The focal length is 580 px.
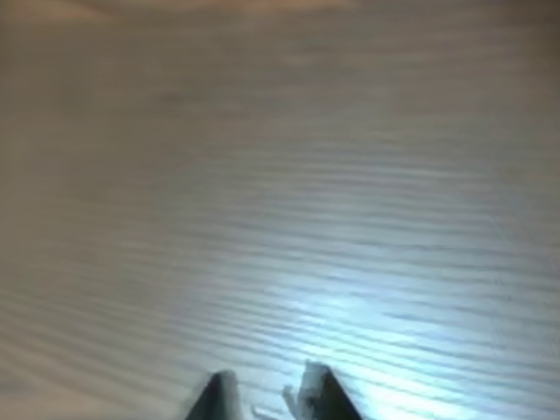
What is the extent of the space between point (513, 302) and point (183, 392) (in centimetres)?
14.6

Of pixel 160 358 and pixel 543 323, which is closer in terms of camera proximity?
pixel 543 323

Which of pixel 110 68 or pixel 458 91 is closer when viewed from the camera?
pixel 458 91

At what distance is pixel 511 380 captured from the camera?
20.1 centimetres

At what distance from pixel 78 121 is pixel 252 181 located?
0.088m

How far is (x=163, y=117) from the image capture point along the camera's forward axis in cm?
23.7

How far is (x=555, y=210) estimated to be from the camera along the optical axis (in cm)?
18.6

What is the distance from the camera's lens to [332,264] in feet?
0.719

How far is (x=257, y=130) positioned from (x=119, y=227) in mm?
81

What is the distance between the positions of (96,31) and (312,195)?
0.384ft

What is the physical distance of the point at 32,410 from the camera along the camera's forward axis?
0.299m

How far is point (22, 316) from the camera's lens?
0.951 ft

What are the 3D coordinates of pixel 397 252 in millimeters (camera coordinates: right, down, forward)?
(42, 15, 209)

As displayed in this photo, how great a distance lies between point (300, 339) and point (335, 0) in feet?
0.420

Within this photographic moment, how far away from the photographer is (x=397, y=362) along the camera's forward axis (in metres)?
0.216

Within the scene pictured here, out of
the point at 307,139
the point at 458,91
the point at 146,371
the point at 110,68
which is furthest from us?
the point at 146,371

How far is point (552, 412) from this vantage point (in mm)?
197

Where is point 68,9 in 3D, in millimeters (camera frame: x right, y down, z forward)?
(-92, -86, 246)

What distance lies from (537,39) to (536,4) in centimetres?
1.1

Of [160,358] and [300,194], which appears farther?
[160,358]

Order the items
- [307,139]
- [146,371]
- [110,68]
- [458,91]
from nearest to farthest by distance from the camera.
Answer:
[458,91]
[307,139]
[110,68]
[146,371]

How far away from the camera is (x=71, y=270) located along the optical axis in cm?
27.1

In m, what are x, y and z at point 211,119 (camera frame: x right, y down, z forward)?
(-0.027, -0.036, 0.228)
